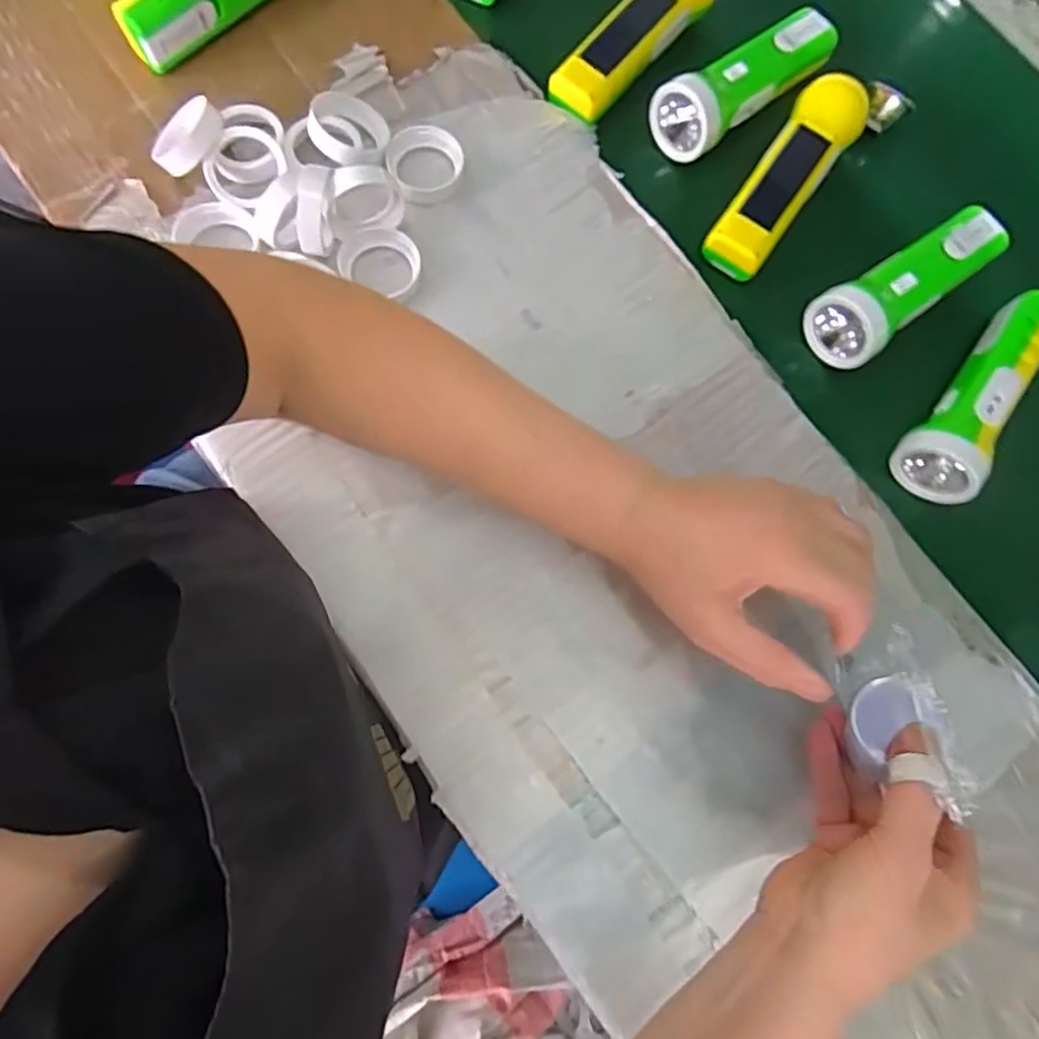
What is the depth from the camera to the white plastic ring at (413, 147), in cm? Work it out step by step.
Edges: (385, 163), (464, 163)
Actual size across the line of sight ≈ 5.6 cm
Size in pixels = 464 − 385 = 79 px
Focal length ≈ 660 px
Depth = focal length × actual size ÷ size in pixels = 660 × 5.6 ÷ 79 = 46.8 cm
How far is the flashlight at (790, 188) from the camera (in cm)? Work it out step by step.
Edges: (854, 77), (723, 273)
Actual size across the line of sight ≈ 16.7 cm
Size in pixels = √((854 − 723)² + (273 − 77)²) = 236 px
Depth = focal length × actual size ÷ size in pixels = 660 × 16.7 ÷ 236 = 46.7 cm
